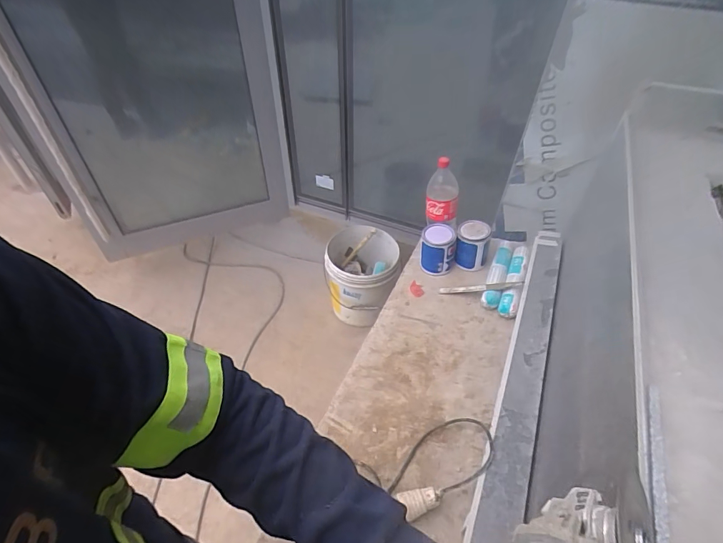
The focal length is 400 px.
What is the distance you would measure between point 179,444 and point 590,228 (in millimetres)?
1314

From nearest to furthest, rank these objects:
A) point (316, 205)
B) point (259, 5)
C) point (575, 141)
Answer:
point (575, 141)
point (259, 5)
point (316, 205)

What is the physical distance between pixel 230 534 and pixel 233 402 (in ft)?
3.86

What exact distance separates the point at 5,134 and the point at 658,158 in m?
2.60

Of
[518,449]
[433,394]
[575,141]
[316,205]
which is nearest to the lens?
[518,449]

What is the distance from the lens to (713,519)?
1.306ft

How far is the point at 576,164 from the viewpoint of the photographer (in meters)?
1.29

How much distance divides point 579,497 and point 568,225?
119.2cm

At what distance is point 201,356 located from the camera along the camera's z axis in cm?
34.4

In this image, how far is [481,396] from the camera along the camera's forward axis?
927 millimetres

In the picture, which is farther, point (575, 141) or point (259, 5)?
point (259, 5)

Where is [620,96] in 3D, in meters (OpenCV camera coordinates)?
(0.759, -0.512, 1.165)

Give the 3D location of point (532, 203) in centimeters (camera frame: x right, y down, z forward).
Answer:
(61.1, -24.1, 141.8)

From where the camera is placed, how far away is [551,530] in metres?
0.31

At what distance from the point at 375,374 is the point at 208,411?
0.71 metres

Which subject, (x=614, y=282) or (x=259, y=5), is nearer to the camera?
(x=614, y=282)

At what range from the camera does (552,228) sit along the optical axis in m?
1.42

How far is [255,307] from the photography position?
2.02 metres

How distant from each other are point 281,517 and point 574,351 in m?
0.82

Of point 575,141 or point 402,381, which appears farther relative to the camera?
point 575,141

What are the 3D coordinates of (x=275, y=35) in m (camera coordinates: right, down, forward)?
(-0.314, -0.862, 1.450)

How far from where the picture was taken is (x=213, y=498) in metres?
1.26

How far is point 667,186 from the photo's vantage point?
2.793 feet
